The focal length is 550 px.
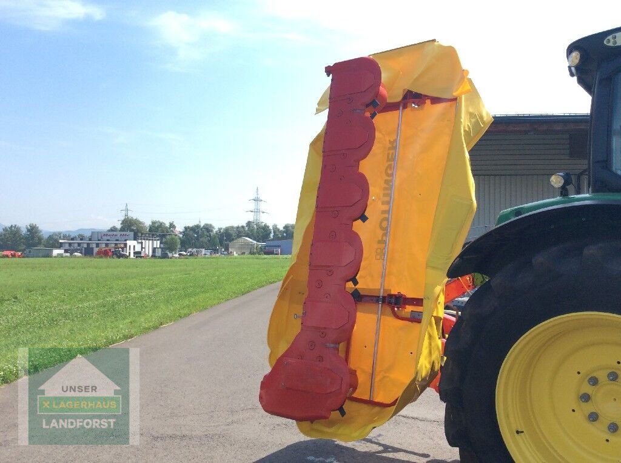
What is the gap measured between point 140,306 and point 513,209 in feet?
37.3

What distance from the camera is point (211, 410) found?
4.82 metres

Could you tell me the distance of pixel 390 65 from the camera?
3426 millimetres

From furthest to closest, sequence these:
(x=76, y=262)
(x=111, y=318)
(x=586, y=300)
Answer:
(x=76, y=262), (x=111, y=318), (x=586, y=300)

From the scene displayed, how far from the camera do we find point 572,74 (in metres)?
3.10

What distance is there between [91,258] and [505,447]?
81860 millimetres

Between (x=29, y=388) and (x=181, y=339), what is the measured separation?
3.14m

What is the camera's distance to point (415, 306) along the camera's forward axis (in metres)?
3.46

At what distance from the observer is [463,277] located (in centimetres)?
411

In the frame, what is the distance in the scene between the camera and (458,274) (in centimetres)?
277

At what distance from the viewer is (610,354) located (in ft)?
7.61

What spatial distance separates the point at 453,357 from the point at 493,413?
0.29m

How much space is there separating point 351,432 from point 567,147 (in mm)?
9914

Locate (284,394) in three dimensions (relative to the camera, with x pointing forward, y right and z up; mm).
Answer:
(3082, -149, -917)

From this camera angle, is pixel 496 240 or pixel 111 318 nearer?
pixel 496 240

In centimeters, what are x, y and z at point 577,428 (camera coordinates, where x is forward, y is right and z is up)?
(237, 116, -86)

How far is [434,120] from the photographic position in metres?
3.43

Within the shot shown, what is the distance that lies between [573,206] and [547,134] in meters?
9.61

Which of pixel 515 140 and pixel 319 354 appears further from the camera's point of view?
pixel 515 140

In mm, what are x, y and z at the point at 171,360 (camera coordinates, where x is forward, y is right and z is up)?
(6953, -1769, -1646)

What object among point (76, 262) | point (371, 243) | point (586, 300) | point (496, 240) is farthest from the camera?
point (76, 262)

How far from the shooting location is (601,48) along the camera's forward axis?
9.32ft

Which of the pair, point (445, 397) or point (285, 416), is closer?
point (445, 397)
